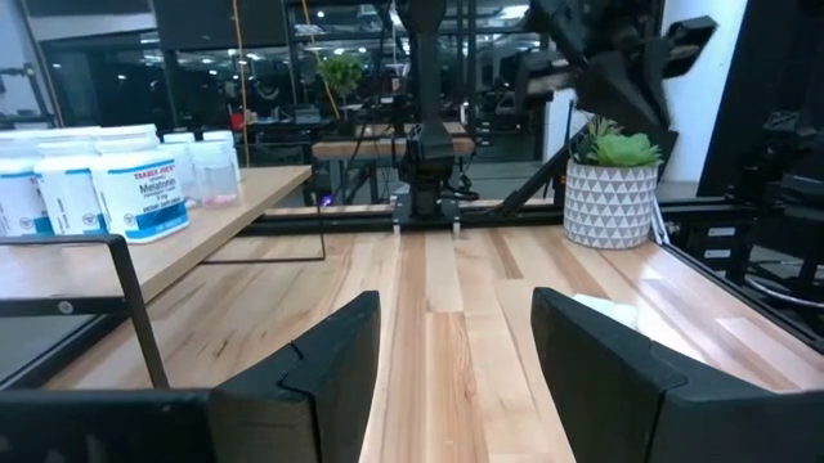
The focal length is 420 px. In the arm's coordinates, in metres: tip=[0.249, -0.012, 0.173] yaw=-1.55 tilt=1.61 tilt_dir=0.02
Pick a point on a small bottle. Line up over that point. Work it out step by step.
Small bottle: at (213, 162)
Where the gripper would land: below the image
Gap right in the image ≈ -0.202 m
Gap up in the image ≈ 0.294 m
Image right, in the arm's axes = (cos(yaw), sin(yaw)) = (cos(-1.55), sin(-1.55)) = (0.021, -1.000)
Image up, in the arm's axes = (-sin(yaw), cos(yaw)) = (1.000, 0.021)
Move = gap right * image right + gap up * image up = -0.202 * (0.021, -1.000) + 0.294 * (1.000, 0.021) = (0.290, 0.208) m
New position = tip + move = (0.249, -0.012) + (0.290, 0.208) = (0.539, 0.196) m
Distance to move = sqrt(0.290^2 + 0.208^2) = 0.357 m
Lined up to begin with (within 0.02 m)? 0.357 >= 0.02, so no
